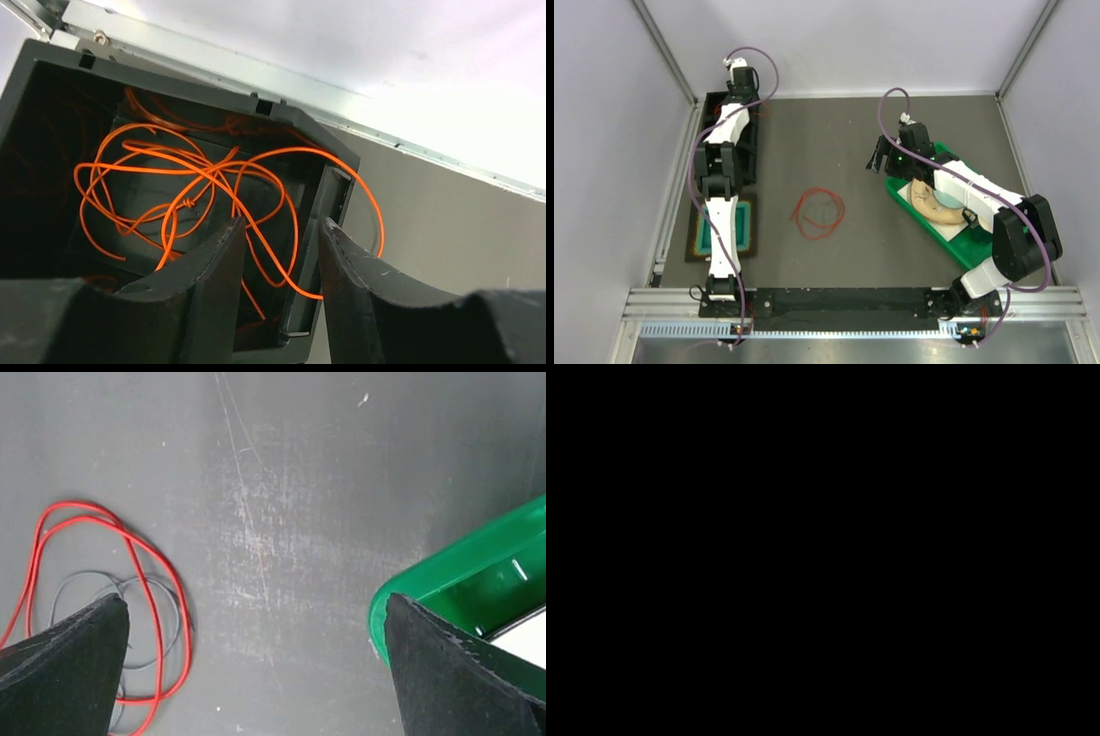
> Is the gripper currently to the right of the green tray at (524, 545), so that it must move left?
No
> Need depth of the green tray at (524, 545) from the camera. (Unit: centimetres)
15.3
